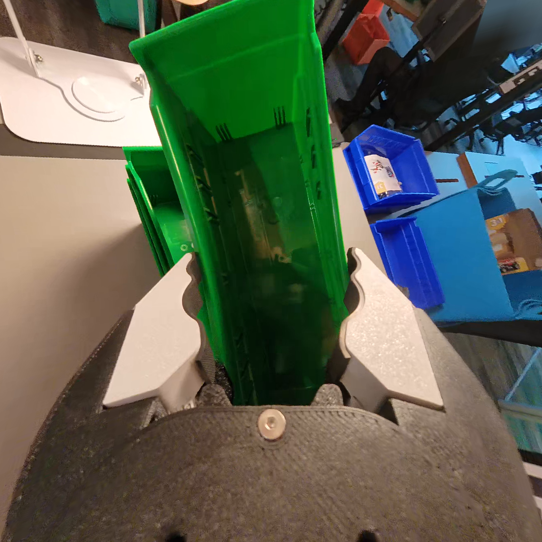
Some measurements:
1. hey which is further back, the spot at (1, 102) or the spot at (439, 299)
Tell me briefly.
The spot at (439, 299) is further.
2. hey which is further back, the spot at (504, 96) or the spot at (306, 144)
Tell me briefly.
The spot at (504, 96) is further.
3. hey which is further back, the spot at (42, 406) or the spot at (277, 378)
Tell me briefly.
The spot at (42, 406) is further.
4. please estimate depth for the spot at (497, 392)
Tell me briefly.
2.378 m from the camera.
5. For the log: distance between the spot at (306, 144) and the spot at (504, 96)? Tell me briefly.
Best guess: 1.402 m.
